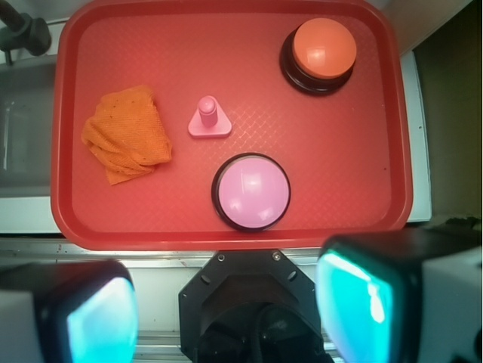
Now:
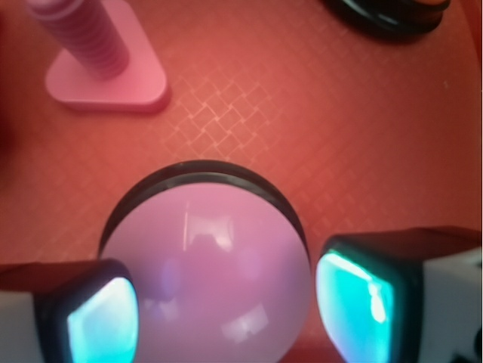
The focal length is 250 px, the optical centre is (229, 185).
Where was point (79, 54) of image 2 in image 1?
[207, 121]
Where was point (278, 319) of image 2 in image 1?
[277, 200]
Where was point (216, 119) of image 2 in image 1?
[250, 137]
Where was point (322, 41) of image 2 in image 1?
[290, 100]
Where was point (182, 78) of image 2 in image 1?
[235, 122]
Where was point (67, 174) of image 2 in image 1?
[195, 162]
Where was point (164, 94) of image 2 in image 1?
[230, 130]
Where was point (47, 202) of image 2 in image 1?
[187, 173]
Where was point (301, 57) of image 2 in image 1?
[281, 108]
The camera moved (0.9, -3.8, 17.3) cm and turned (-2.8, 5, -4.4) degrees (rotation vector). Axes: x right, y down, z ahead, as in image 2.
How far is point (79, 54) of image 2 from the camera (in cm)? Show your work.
Same point in image 1: (207, 121)
Lens distortion: too large to triangulate
Depth by eye: about 7.5 cm
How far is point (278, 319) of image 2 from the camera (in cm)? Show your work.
Same point in image 1: (277, 200)
Lens distortion: small
Without the rotation = (277, 200) rotated by (2.8, -5, 4.4) degrees = (254, 190)
Disparity in y = 190 - 319 = -129 px
Pixels from centre = 190 - 185 = 5 px
Depth = (focal length * move down - pixels from centre * move ahead) / disparity = (250 * (-3.8) - 5 * 17.3) / (-129) = (-950 - 86.5) / (-129) = -1036.5 / (-129) = 8.0 cm
